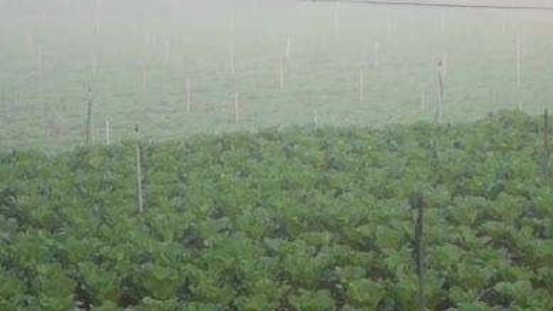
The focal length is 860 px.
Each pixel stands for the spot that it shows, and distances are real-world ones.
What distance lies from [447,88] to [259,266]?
23.0 metres

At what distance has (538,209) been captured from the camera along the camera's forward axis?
10270 millimetres

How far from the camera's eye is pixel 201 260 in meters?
8.26

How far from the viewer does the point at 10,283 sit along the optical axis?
7.24 meters

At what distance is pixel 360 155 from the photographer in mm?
13831

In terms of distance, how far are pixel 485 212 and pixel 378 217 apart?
1.49 metres

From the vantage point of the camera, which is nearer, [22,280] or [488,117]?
[22,280]

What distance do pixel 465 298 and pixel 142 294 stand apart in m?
2.83

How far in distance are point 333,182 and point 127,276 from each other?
14.5 feet

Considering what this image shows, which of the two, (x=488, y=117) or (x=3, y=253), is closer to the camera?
(x=3, y=253)

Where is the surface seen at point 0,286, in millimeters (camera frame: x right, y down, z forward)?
(-2369, 1123, 7230)

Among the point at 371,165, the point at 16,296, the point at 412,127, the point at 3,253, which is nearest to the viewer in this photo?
the point at 16,296

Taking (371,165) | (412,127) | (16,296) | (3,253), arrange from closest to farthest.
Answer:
(16,296) → (3,253) → (371,165) → (412,127)

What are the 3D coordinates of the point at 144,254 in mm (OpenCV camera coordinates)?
(-1320, 993, 8475)

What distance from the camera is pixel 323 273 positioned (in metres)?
8.24

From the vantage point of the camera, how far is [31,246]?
8490 millimetres

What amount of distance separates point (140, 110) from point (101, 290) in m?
20.0

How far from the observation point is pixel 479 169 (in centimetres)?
1215

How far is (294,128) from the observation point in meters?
16.1

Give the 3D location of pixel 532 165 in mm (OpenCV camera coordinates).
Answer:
(3579, 143, 12164)

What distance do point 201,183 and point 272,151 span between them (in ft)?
8.29

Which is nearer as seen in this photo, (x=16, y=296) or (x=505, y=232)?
(x=16, y=296)

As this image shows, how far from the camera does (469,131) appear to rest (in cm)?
1544
